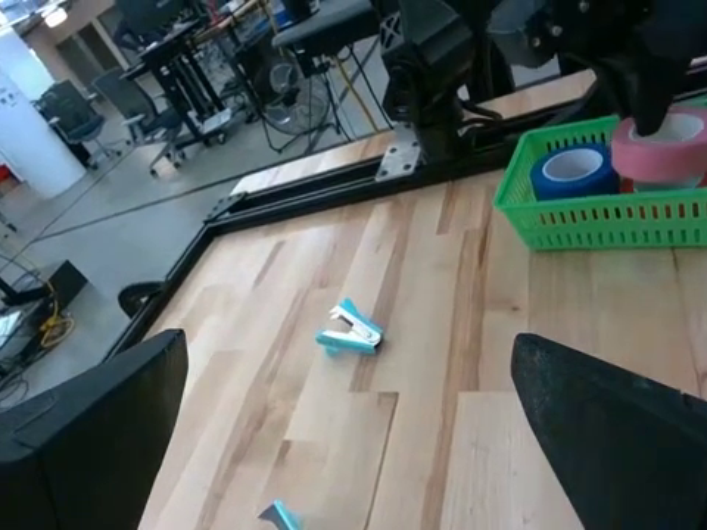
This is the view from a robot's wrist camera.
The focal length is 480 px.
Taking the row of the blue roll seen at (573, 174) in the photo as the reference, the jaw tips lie below it.
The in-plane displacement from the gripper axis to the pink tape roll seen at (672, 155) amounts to 230 mm to the right and 20 mm up.
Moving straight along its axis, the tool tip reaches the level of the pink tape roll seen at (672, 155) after 223 mm.
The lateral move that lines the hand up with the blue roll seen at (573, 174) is 211 mm to the right.
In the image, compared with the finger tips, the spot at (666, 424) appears lower.
